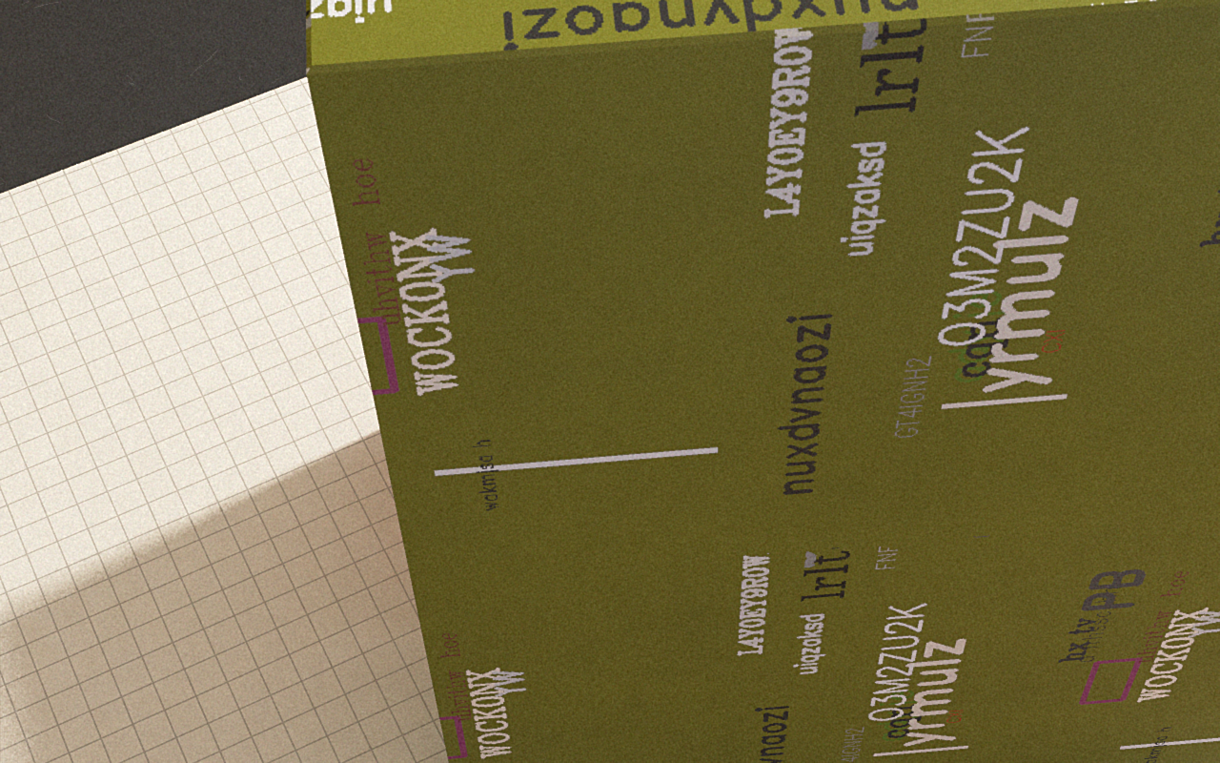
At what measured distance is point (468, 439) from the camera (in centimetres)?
36.3

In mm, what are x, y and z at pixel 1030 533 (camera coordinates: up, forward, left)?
(-29, 407, -79)

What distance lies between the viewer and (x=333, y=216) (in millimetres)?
627

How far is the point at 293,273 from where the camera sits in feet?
2.020

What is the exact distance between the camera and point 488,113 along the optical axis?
295 mm

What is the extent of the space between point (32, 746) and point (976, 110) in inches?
12.99

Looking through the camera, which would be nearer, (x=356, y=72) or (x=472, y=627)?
(x=356, y=72)

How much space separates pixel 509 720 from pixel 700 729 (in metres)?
0.043

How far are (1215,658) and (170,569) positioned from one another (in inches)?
10.43

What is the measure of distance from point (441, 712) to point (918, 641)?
3.93 inches

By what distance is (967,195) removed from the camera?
31.9 centimetres

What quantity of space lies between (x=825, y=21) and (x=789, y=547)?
14.1 cm

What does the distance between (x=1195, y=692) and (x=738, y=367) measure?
0.582 feet

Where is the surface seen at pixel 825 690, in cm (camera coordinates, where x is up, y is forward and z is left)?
(-6.6, 45.8, -4.6)

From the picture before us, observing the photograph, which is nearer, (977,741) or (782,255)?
(782,255)

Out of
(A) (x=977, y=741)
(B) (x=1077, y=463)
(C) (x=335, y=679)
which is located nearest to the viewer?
(B) (x=1077, y=463)

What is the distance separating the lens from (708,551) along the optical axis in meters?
0.403

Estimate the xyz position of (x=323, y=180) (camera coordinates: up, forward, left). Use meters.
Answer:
(0.059, 0.634, 0.084)

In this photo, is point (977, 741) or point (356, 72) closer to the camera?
point (356, 72)

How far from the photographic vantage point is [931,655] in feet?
1.469

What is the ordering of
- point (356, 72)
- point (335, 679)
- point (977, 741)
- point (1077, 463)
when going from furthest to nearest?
point (335, 679) → point (977, 741) → point (1077, 463) → point (356, 72)

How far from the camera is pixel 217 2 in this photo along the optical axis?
5.440ft

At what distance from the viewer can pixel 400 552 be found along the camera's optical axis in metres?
0.564
